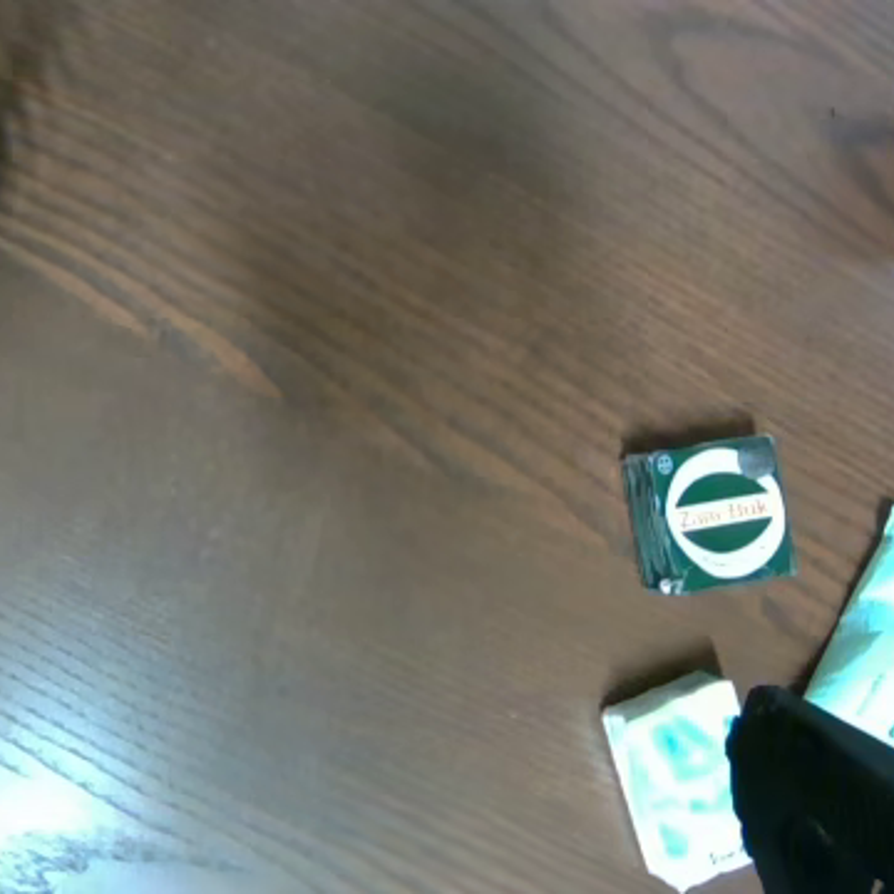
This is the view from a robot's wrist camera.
For the green packet at pixel <708, 510>, is its width over 30 millimetres?
Answer: yes
